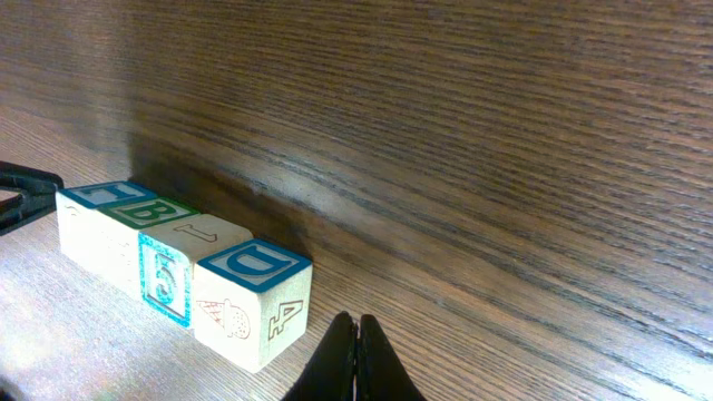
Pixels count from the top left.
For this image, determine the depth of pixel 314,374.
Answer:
0.062 m.
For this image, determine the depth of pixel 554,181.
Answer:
0.091 m.
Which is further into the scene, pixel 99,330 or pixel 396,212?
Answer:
Pixel 99,330.
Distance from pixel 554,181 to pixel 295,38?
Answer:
0.090 m.
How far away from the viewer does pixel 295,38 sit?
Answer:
0.120 m.
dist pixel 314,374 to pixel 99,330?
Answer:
0.240 m.
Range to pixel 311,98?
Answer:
0.121 m.
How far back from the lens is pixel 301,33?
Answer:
0.118 m.
